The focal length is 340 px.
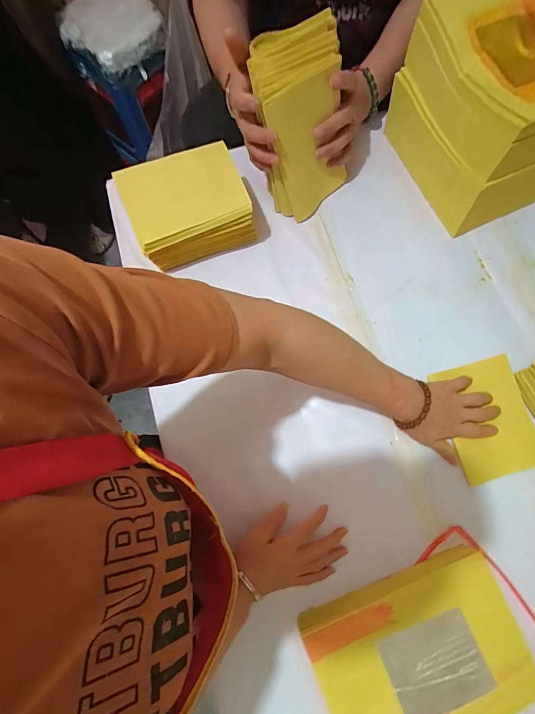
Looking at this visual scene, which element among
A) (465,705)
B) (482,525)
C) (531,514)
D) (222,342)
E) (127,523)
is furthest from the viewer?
(531,514)

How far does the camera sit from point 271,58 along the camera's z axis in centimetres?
47.4

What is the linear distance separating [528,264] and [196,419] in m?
0.544

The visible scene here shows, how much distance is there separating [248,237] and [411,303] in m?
0.270

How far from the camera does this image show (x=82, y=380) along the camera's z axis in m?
0.204

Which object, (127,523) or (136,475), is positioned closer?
(127,523)

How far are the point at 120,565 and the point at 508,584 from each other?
48.3 centimetres

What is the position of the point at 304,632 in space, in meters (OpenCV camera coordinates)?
(0.043, 0.314, 0.346)

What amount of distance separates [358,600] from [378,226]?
0.530 m

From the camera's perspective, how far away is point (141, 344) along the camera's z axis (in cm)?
22.3

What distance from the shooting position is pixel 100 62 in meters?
1.279

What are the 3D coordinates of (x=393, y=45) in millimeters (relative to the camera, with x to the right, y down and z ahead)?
(207, -483, 602)

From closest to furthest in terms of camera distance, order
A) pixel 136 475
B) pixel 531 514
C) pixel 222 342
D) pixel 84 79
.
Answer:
1. pixel 136 475
2. pixel 222 342
3. pixel 531 514
4. pixel 84 79

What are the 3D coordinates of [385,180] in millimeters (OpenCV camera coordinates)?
(195, -275, 580)

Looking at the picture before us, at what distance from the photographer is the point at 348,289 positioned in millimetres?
535

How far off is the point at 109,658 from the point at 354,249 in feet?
1.801

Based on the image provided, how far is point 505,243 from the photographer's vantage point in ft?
1.713

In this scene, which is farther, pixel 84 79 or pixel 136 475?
pixel 84 79

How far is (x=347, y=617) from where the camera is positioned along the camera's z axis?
0.340 meters

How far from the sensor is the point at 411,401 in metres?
0.379

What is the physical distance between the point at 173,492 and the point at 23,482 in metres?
0.097

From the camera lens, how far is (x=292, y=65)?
1.556 feet

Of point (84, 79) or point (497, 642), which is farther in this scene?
point (84, 79)
